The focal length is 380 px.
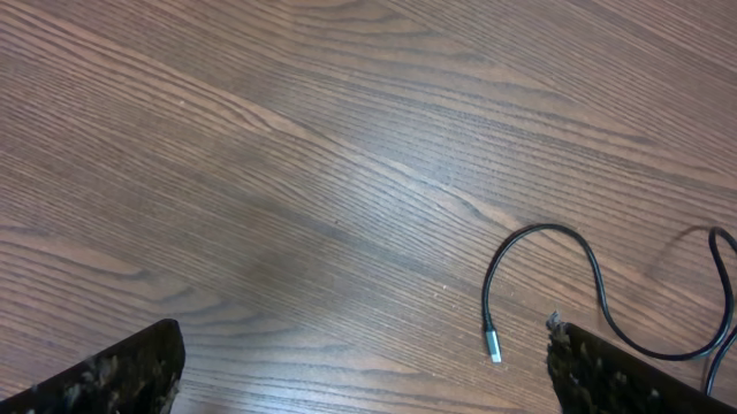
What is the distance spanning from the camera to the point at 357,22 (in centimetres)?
32.1

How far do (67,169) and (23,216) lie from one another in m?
0.050

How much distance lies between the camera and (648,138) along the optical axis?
35.6 cm

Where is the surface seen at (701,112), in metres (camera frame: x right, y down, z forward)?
(0.325, -0.094, 0.362)

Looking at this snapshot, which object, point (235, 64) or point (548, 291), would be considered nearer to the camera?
point (235, 64)

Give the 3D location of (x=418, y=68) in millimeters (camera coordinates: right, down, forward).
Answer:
(43, -122, 328)

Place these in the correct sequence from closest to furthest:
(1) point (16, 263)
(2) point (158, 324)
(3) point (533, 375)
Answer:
(2) point (158, 324), (1) point (16, 263), (3) point (533, 375)

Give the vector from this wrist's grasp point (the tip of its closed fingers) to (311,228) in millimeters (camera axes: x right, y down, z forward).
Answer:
(-49, -16, 226)

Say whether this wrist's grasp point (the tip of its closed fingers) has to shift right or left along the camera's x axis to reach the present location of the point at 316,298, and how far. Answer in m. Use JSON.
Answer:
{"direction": "left", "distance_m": 0.045}

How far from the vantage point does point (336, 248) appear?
0.324 m

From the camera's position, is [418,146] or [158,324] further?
[418,146]

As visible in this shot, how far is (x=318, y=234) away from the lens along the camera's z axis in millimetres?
322

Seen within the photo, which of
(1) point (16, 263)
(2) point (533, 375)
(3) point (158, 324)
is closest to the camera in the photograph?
(3) point (158, 324)

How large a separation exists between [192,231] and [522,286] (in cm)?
29.5

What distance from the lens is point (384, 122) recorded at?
326 millimetres

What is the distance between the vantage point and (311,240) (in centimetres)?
32.1

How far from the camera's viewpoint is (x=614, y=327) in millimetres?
355

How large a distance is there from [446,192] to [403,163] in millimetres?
46

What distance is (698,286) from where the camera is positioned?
36.7 centimetres

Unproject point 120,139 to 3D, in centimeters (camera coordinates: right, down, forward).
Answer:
(-20.3, -5.5, 30.1)

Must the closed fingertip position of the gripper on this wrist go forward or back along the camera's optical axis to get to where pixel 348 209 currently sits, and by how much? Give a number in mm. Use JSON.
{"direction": "forward", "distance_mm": 229}

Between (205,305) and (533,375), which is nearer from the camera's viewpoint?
(205,305)

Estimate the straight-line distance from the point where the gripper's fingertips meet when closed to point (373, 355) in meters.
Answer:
0.255

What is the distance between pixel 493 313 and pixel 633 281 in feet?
0.476

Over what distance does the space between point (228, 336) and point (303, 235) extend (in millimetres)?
107

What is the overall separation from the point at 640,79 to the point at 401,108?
23.6cm

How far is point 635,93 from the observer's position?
353mm
